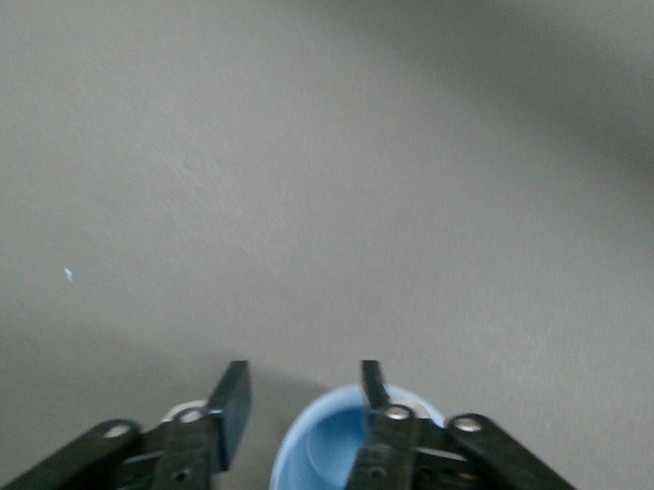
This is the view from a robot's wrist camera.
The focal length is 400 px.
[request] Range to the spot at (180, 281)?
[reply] 0.267 m
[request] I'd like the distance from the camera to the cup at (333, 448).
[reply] 0.204 m
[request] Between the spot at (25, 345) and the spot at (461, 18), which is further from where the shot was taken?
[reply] the spot at (461, 18)
